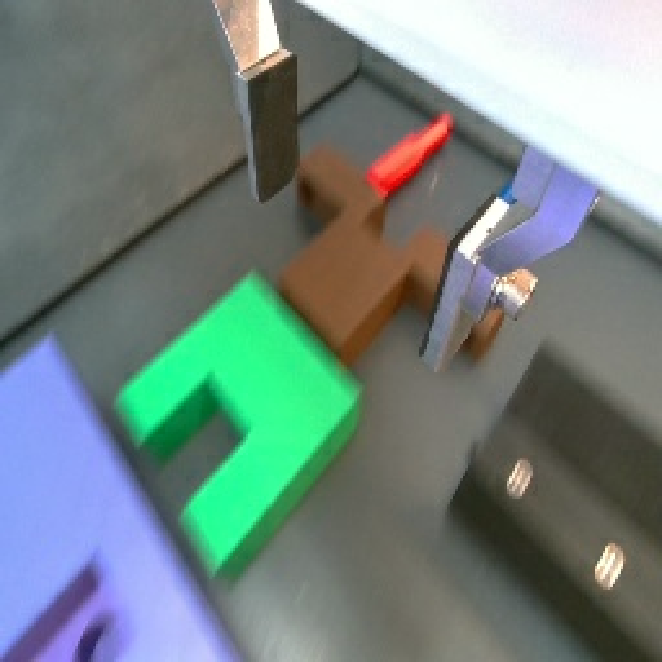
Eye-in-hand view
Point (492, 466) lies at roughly 0.234 metres from the camera.
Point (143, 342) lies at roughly 0.285 metres from the camera.
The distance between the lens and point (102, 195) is 0.308 metres.
